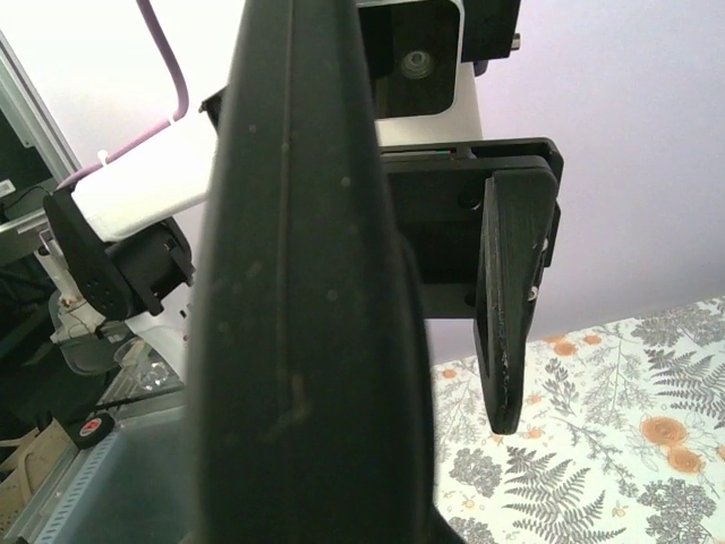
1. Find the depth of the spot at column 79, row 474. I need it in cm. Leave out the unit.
78.1
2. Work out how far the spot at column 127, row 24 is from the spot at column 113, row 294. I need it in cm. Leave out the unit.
41.3
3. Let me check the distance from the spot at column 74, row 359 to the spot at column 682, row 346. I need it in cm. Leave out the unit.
147.8
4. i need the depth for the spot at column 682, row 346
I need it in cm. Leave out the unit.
65.4
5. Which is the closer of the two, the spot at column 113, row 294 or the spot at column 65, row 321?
spot at column 113, row 294
